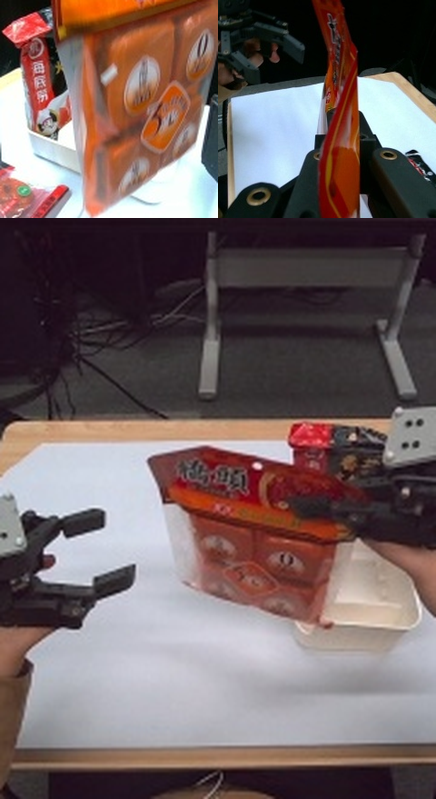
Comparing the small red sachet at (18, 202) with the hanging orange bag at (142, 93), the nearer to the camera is the hanging orange bag.
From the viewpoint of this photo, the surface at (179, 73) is 9.1 inches away.
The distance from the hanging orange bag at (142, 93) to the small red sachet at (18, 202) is 8.8 inches.
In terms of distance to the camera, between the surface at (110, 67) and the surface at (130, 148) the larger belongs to the surface at (130, 148).
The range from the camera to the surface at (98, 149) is 7.9 inches.
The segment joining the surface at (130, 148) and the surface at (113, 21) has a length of 3.7 inches.
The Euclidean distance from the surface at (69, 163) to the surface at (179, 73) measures 9.3 inches.
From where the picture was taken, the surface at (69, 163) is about 16.3 inches away.
